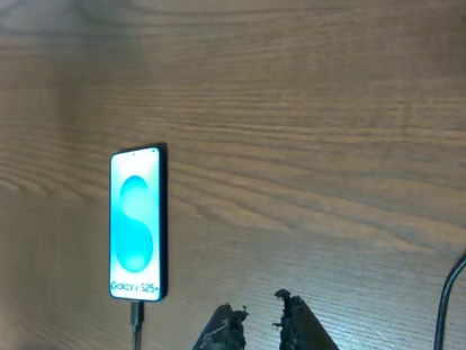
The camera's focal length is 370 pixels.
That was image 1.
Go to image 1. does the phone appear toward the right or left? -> Left
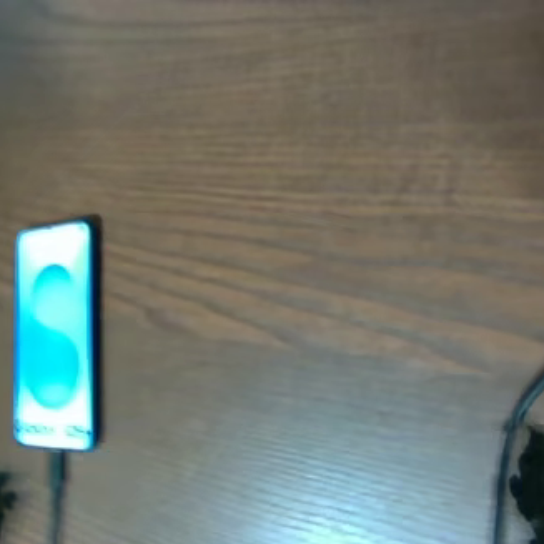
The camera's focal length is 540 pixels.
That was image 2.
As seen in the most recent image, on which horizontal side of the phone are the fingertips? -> Right
